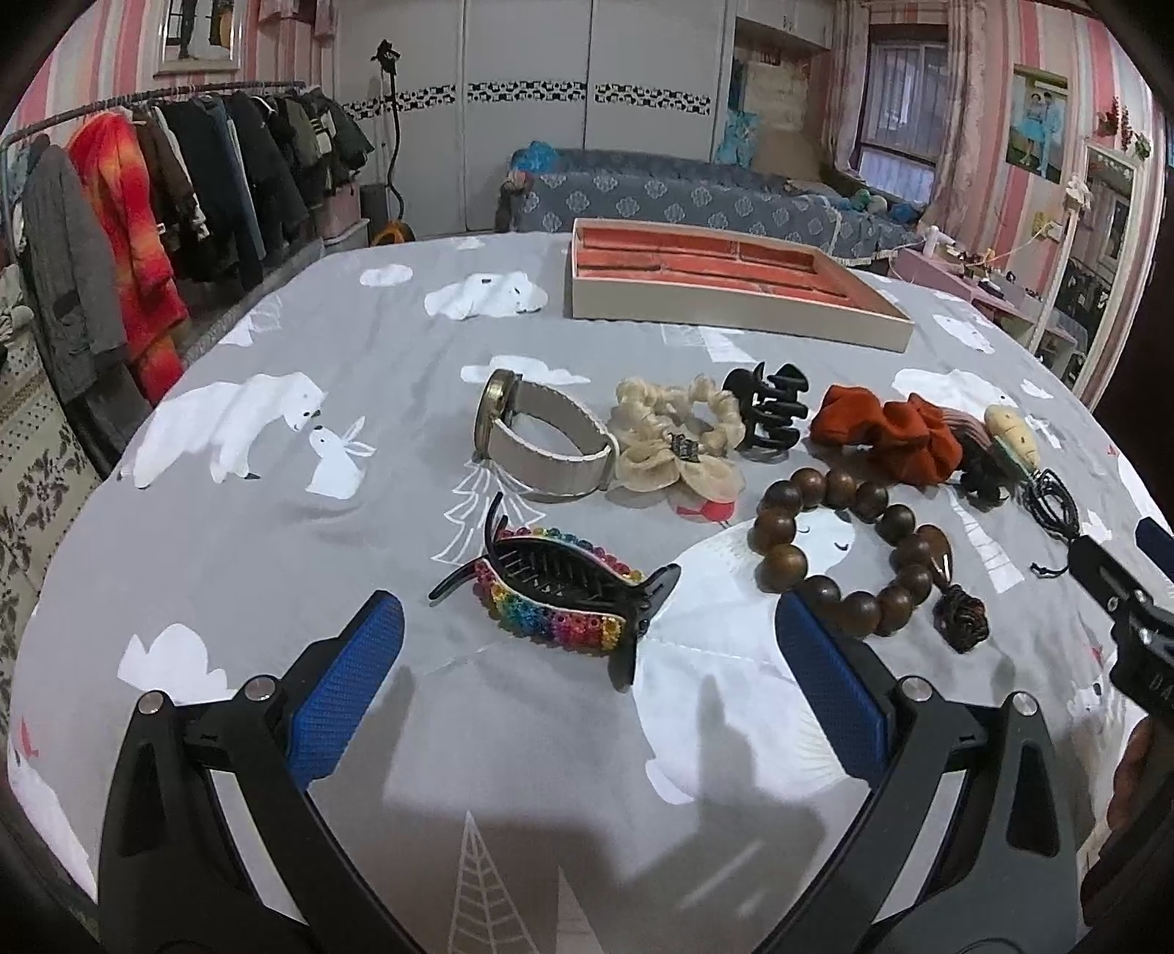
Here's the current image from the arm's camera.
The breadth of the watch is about 6.8 centimeters.
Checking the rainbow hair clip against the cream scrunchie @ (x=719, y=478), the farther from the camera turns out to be the cream scrunchie.
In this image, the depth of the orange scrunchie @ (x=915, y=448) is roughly 20.1 centimeters.
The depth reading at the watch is 19.7 centimeters.
